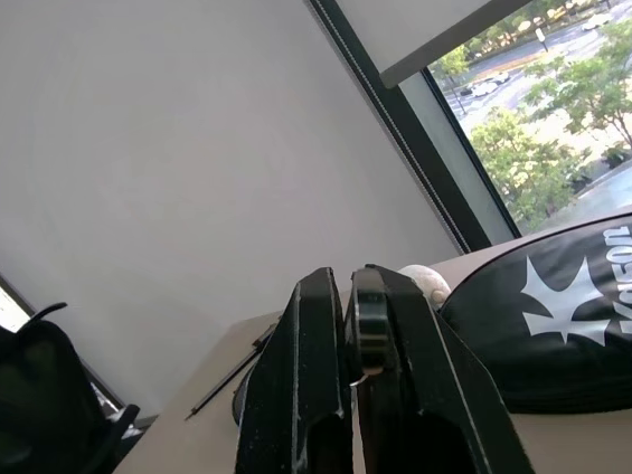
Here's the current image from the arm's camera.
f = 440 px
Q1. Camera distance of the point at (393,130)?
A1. The range from the camera to the point at (393,130) is 821 mm.

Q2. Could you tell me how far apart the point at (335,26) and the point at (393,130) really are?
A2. A straight line from the point at (335,26) to the point at (393,130) would be 215 mm long.

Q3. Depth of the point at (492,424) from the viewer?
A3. The point at (492,424) sits 59 mm from the camera.

